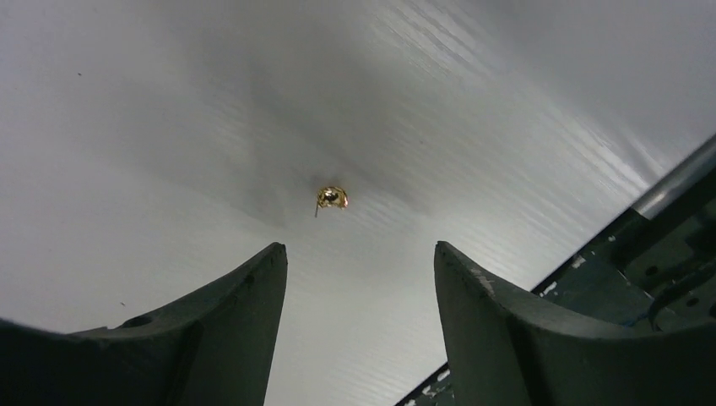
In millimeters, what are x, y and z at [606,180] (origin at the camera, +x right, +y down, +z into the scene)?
(108, -10, 161)

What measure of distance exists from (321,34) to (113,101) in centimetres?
7.8

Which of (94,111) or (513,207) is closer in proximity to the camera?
(94,111)

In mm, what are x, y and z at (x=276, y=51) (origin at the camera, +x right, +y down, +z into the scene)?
(-30, -52, 125)

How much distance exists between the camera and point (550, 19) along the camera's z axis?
126mm

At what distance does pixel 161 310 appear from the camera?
0.08m

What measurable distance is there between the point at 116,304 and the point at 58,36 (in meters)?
0.12

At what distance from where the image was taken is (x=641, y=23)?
12.8 cm

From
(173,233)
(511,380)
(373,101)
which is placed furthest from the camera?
(173,233)

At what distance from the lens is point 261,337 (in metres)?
0.11

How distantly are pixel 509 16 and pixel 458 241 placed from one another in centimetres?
9.5

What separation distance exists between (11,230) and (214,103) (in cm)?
10.7

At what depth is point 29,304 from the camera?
0.17m

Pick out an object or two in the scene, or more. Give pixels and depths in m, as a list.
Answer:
- worktop [169,128]: 0.135 m
- gold bead [331,197]: 0.154 m

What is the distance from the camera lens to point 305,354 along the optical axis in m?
0.20

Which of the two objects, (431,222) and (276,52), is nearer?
(276,52)

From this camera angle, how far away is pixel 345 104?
13.6cm

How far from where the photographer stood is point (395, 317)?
0.20 m
